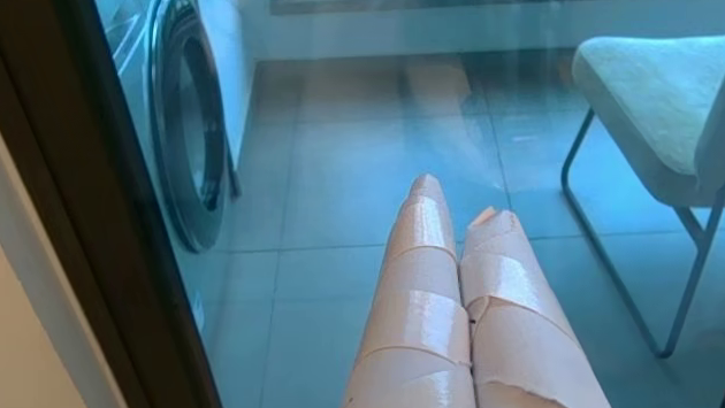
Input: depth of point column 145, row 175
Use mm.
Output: 904 millimetres
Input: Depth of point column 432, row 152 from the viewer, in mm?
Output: 901 millimetres
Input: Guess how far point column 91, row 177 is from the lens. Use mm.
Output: 864 millimetres
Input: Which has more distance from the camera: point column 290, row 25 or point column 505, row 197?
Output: point column 505, row 197
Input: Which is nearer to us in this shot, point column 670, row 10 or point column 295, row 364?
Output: point column 670, row 10
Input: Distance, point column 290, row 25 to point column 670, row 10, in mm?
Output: 397 millimetres
